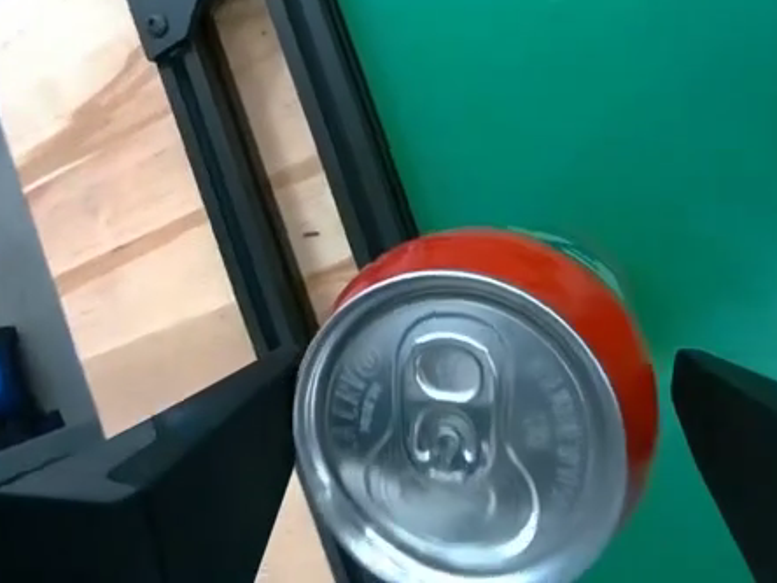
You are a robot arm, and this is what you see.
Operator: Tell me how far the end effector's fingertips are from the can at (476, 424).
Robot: Around 2.7 centimeters to the can at (476, 424).
